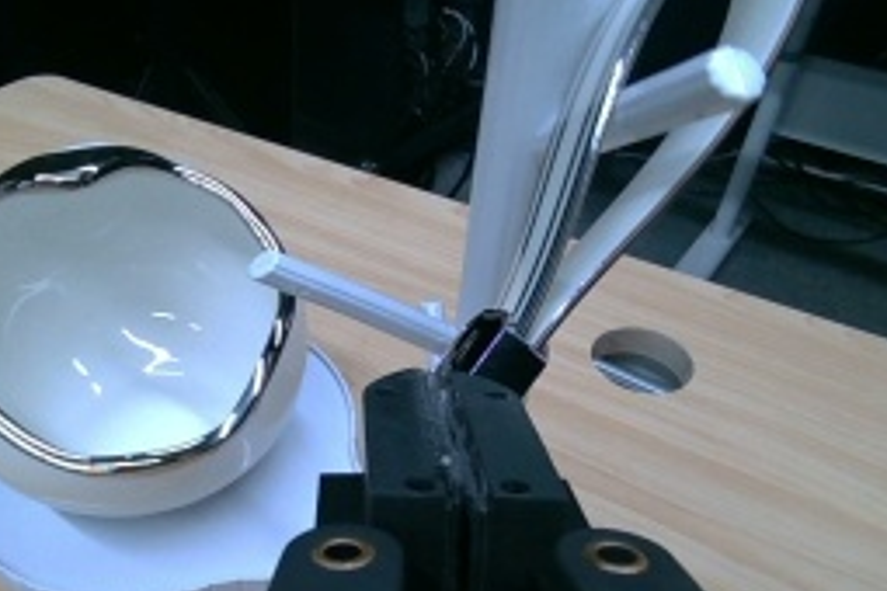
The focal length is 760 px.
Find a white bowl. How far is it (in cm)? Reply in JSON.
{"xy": [113, 352], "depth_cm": 31.5}
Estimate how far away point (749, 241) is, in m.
1.558
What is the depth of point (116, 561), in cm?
27.7
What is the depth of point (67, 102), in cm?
59.1
